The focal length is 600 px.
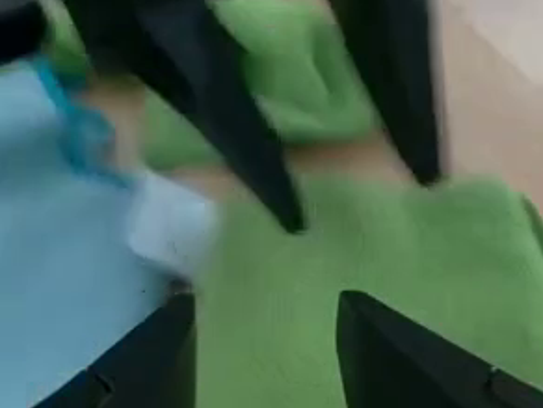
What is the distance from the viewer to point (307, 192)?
9.29 inches

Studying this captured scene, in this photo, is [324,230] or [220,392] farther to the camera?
[324,230]

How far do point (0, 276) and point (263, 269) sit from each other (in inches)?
3.37

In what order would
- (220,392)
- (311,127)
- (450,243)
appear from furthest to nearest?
(311,127) > (450,243) > (220,392)

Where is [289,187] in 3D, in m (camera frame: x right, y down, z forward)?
(0.004, -0.004, 0.139)

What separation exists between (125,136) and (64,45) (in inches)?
2.48

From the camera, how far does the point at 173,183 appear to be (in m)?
0.225

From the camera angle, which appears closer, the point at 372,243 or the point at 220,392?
the point at 220,392

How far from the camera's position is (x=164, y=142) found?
0.257 meters

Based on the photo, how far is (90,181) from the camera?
229 mm

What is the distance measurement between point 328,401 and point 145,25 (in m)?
0.110

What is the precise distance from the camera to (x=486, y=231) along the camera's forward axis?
202mm

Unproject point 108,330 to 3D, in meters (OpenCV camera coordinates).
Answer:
(-0.049, 0.038, 0.175)

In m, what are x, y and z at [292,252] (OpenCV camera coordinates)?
(0.007, 0.017, 0.208)

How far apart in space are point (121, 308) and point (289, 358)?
5.3 cm

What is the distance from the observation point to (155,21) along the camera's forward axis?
0.447 feet

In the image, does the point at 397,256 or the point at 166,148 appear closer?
the point at 397,256

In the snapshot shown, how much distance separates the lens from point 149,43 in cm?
13.9

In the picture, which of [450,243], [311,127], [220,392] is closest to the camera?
[220,392]

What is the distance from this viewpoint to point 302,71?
0.269 metres

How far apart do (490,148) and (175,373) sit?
0.751ft

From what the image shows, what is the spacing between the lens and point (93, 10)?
5.56 inches

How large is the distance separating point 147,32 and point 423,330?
0.089 metres
